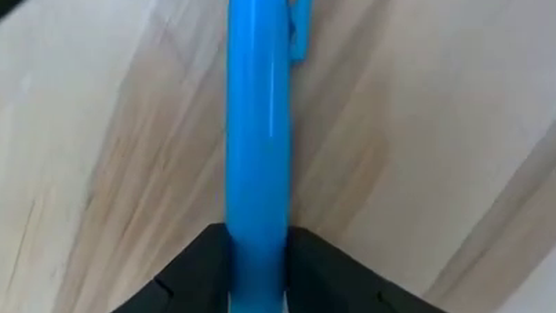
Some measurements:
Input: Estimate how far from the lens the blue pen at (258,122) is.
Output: About 8.8 centimetres.
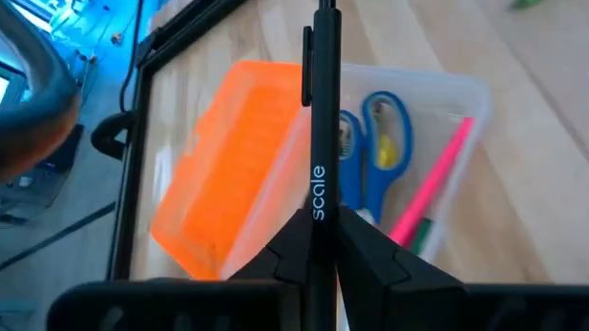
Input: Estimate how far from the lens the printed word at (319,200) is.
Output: About 9.7 centimetres.
